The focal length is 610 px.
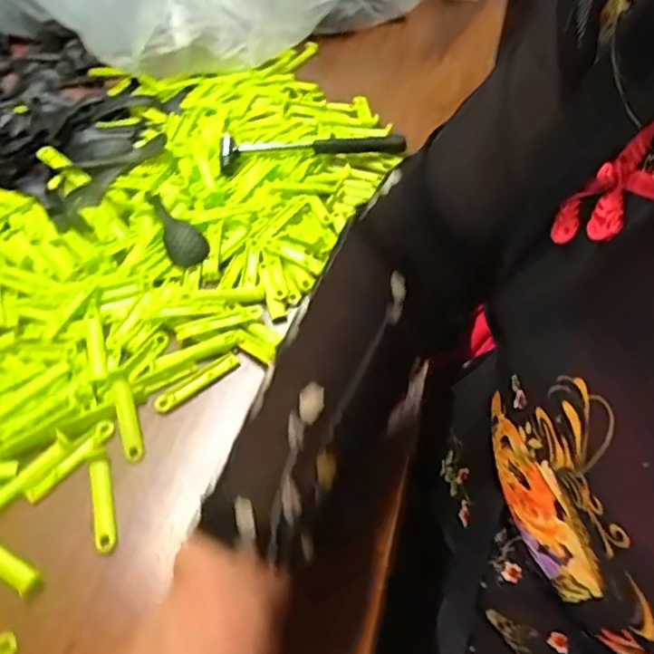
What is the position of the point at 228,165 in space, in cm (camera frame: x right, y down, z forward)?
(-10.8, -17.7, 66.5)

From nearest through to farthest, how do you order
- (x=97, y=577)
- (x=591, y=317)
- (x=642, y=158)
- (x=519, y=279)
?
(x=642, y=158) → (x=591, y=317) → (x=519, y=279) → (x=97, y=577)

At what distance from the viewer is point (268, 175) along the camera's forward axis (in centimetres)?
65.4

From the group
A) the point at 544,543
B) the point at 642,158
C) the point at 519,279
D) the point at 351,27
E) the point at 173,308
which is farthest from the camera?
the point at 351,27

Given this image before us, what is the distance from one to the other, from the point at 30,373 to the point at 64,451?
0.085m

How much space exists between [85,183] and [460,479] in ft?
1.683

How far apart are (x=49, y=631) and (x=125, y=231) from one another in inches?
14.74

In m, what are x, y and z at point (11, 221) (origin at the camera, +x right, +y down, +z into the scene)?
(-0.332, -0.111, 0.638)

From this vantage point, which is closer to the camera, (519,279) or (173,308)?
(519,279)

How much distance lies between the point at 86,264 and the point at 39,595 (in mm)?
309

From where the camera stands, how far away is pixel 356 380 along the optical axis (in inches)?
13.41

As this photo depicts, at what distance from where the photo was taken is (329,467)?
332 mm

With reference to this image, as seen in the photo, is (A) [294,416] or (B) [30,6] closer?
(A) [294,416]

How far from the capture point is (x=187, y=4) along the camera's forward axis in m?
0.839

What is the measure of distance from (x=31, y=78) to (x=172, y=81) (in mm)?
208

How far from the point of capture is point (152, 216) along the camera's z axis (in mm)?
618

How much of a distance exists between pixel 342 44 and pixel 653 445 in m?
0.796

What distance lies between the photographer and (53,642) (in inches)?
14.73

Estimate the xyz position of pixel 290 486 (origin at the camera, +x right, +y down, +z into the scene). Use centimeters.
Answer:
(-1.9, 8.4, 31.9)

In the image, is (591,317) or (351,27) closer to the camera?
(591,317)

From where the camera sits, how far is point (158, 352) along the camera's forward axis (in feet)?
1.705

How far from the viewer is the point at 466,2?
3.330 feet

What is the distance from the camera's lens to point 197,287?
0.562 meters
